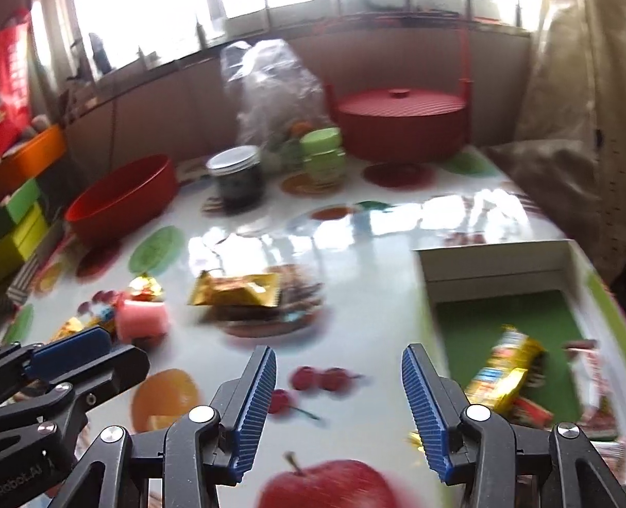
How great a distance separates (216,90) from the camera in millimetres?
561

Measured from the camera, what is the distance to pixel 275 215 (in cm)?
37.4

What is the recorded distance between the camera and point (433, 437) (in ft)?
0.230

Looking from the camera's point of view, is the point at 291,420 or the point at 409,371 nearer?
the point at 409,371

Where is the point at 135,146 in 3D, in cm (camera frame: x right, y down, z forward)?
(-40.7, -24.6, 61.1)

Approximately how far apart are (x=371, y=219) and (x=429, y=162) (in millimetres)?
167

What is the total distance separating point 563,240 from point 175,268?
38.3 cm

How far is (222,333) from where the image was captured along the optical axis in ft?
0.813

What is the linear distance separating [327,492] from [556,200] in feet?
2.003

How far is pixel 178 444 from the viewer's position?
0.062m

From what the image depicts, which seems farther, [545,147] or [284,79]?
[545,147]

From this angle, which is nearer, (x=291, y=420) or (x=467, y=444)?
(x=467, y=444)

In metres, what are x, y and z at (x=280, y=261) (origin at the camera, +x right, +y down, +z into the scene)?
(-0.032, 0.007, 0.304)

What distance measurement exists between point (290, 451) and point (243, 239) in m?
0.235

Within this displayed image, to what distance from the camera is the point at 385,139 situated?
414 mm

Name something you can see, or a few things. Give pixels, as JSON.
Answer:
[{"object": "red packet", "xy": [2, 84]}]

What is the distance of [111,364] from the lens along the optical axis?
117 millimetres

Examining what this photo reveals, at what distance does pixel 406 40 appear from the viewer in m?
0.505
